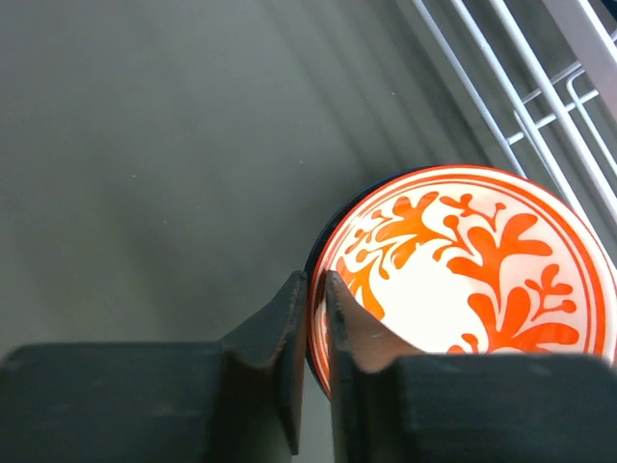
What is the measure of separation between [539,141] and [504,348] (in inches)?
3.83

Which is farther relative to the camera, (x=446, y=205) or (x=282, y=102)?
(x=282, y=102)

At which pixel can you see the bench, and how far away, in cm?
(145, 145), 21.3 cm

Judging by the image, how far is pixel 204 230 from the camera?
21.2cm

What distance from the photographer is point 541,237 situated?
0.16 meters

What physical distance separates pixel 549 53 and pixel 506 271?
13.3cm

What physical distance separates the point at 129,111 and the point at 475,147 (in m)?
0.20

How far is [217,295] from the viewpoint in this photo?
21.1cm

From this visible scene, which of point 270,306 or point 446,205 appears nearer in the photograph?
point 270,306

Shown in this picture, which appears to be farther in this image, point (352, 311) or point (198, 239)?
point (198, 239)

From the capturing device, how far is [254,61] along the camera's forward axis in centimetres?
21.4

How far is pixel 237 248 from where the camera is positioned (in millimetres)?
212

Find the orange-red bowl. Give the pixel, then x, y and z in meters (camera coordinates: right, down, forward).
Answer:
(463, 270), at (0.076, 0.019, 0.189)

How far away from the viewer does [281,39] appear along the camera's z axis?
215 mm

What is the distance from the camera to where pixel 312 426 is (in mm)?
209

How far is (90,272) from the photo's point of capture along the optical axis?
0.694 feet

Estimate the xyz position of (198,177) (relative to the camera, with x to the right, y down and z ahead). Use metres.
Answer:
(-0.065, -0.031, 0.213)

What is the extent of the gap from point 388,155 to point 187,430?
19.9 centimetres

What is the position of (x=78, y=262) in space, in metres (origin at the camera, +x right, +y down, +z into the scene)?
(-0.133, 0.017, 0.212)
